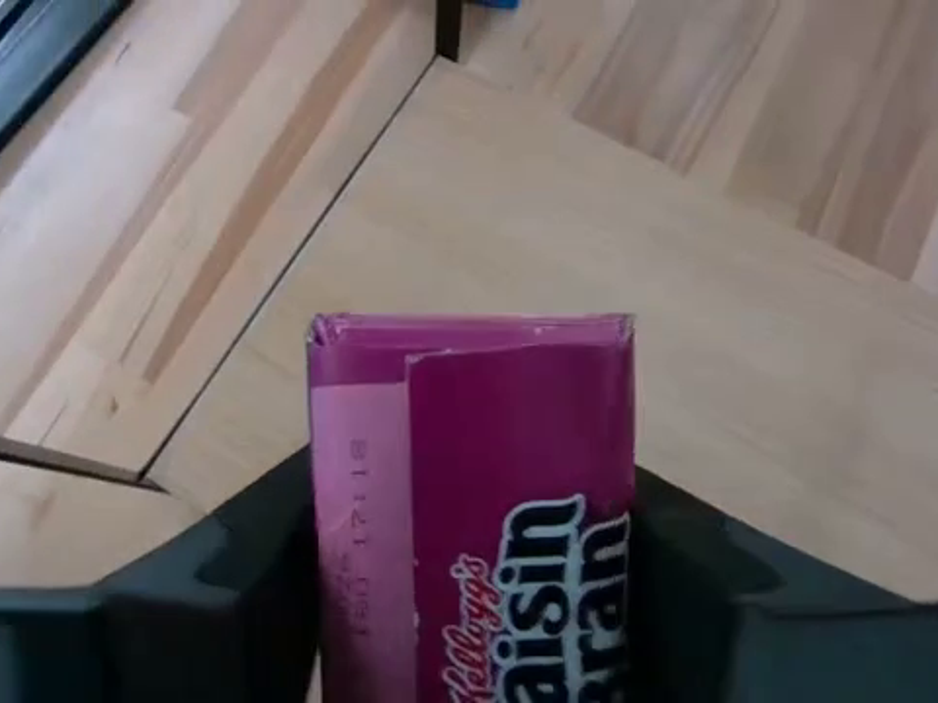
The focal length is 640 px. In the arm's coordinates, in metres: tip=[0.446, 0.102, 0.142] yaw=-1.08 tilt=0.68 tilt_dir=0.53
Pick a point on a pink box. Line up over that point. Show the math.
Pink box: at (471, 411)
Where the gripper would land: (459, 467)
Gap right in the picture ≈ -0.001 m
Gap up in the picture ≈ 0.000 m
Picture right, in the arm's axes = (cos(yaw), sin(yaw)) = (cos(-1.08), sin(-1.08)) = (0.471, -0.882)
Picture up, in the arm's axes = (-sin(yaw), cos(yaw)) = (0.882, 0.471)
Move = gap right * picture right + gap up * picture up = -0.001 * (0.471, -0.882) + 0.000 * (0.882, 0.471) = (0.000, 0.001) m
Goal = tip + move = (0.446, 0.102) + (0.000, 0.001) = (0.446, 0.103) m
Distance to move = sqrt(0.000^2 + 0.001^2) = 0.001 m
Lined up already (within 0.02 m)? 0.001 < 0.02, so yes
